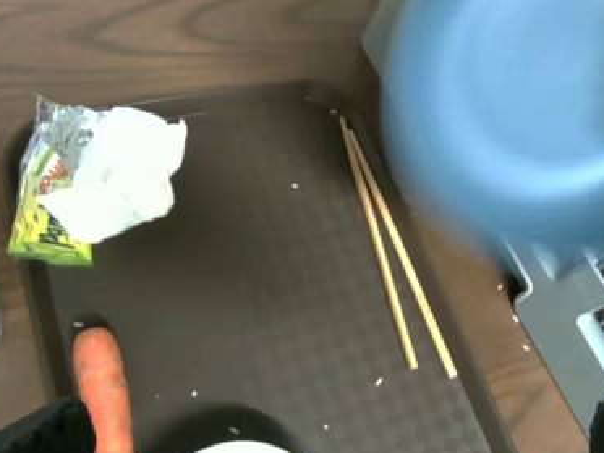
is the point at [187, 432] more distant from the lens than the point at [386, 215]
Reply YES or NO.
NO.

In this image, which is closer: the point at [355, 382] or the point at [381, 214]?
The point at [355, 382].

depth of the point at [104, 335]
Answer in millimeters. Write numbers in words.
Three hundred fifty-three millimetres.

